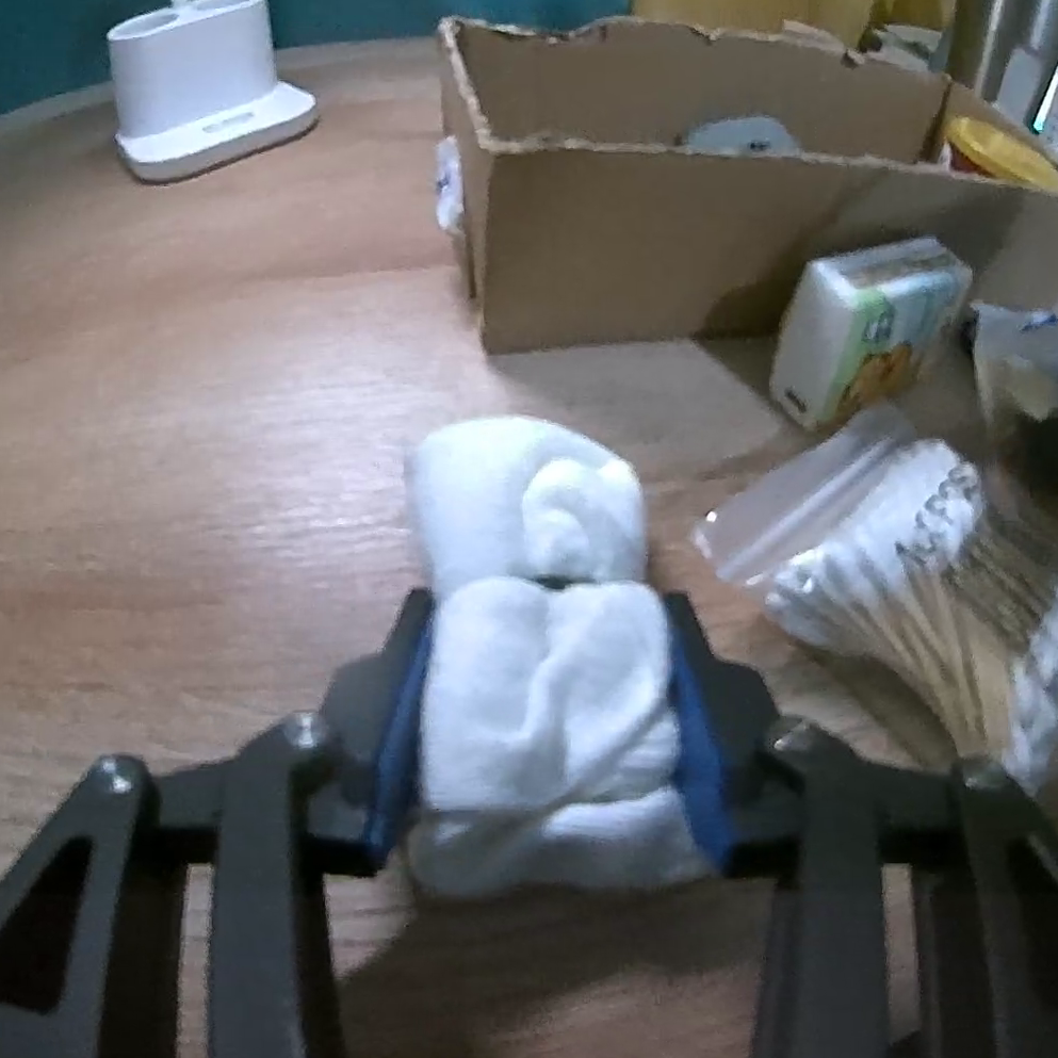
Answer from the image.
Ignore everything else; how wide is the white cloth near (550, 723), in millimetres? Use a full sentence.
Side to side, the width of the white cloth near (550, 723) is about 38mm.

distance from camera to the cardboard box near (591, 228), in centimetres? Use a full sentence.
The camera is separated from the cardboard box near (591, 228) by 15.7cm.

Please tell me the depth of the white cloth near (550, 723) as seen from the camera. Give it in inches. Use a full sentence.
The white cloth near (550, 723) is at a depth of 3.5in.

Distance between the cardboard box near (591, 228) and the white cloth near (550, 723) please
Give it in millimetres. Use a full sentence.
The real-world distance between the cardboard box near (591, 228) and the white cloth near (550, 723) is approximately 118mm.

